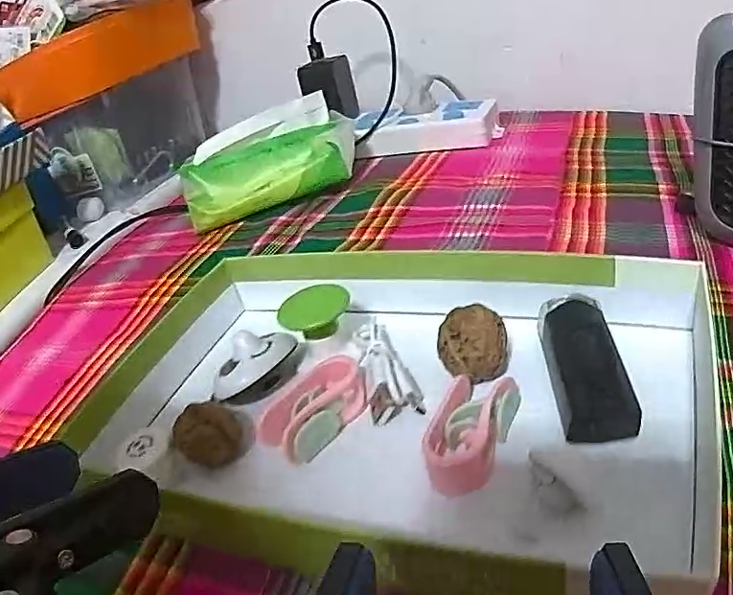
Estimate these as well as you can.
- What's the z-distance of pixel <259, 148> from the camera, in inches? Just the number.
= 18.4
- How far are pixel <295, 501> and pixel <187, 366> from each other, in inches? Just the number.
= 4.5
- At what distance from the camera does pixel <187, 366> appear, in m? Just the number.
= 0.291
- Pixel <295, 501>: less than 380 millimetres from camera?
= yes
